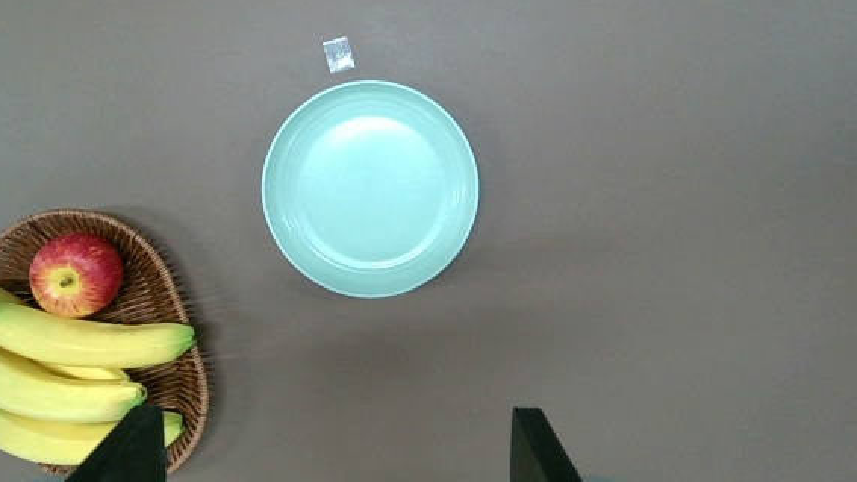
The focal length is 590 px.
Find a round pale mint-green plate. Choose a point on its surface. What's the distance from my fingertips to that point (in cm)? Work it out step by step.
Where the fingertips would meet: at (340, 419), depth ≈ 16.4 cm
Round pale mint-green plate: at (370, 184), depth ≈ 54.7 cm
Ahead = object depth − fingertip depth = 54.7 − 16.4 = 38.3 cm
Right of the fingertips ≈ 0.4 cm
Down from the fingertips ≈ -7.5 cm
Distance = √(ahead² + right² + down²) = √(38.3² + 0.4² + (-7.5)²) = 39.0 cm
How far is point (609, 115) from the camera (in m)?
0.540
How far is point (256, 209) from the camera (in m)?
0.562
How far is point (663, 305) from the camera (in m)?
0.556
